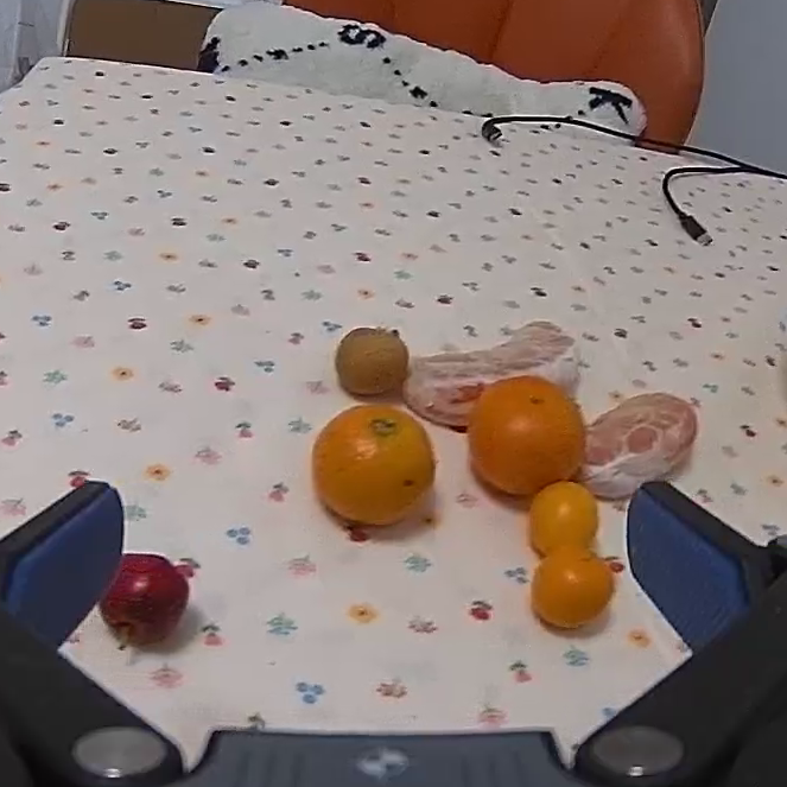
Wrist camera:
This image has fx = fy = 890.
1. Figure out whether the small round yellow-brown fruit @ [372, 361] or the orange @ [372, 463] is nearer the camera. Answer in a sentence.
Depth-wise, of the orange @ [372, 463] and the small round yellow-brown fruit @ [372, 361], the nearer is the orange.
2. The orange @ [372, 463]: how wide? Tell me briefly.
Width-wise, the orange @ [372, 463] comes in at 37 mm.
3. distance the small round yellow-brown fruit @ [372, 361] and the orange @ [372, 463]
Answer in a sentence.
The real-world distance between the small round yellow-brown fruit @ [372, 361] and the orange @ [372, 463] is approximately 66 mm.
